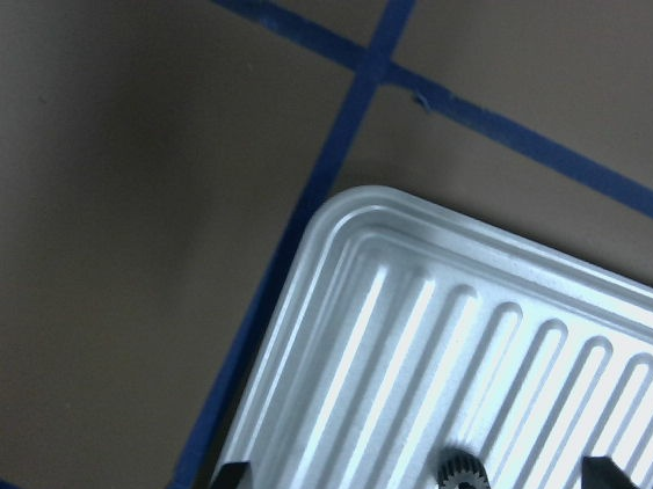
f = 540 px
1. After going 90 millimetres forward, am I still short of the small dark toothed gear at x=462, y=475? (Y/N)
N
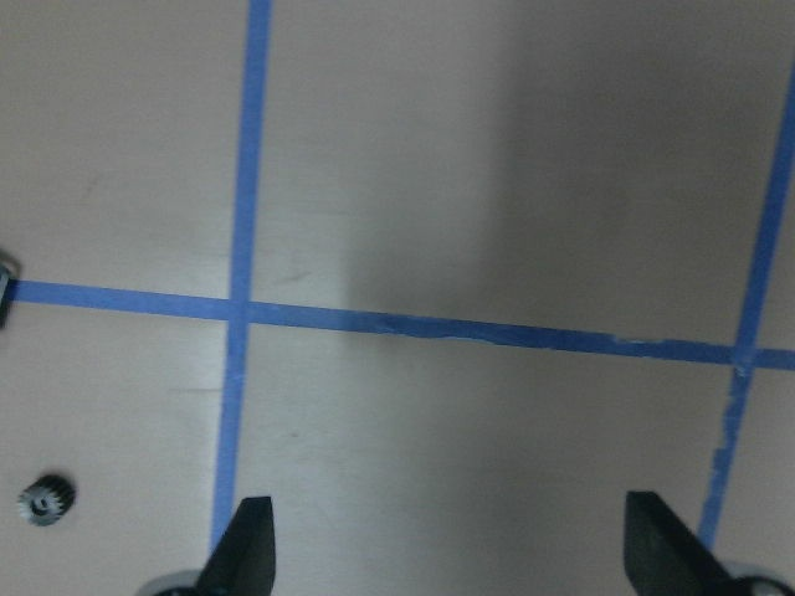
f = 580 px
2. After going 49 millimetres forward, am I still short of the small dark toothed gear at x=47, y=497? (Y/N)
Y
